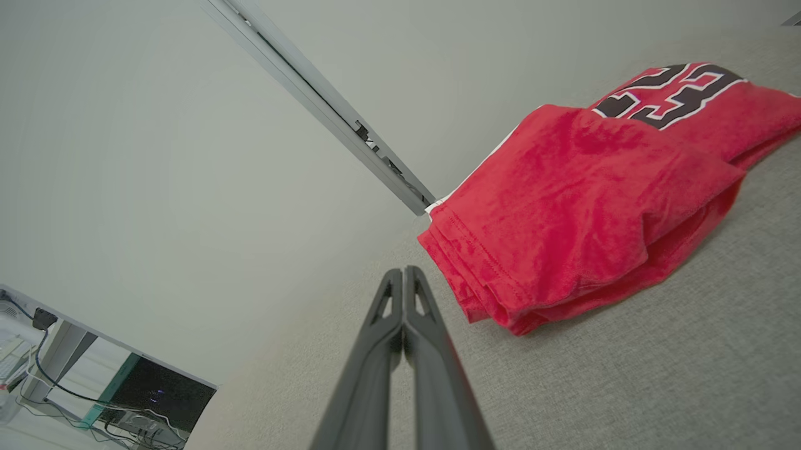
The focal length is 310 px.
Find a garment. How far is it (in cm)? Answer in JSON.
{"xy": [588, 207], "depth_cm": 18.8}
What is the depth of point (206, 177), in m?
0.71
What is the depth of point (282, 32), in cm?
57.7
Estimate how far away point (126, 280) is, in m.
0.85
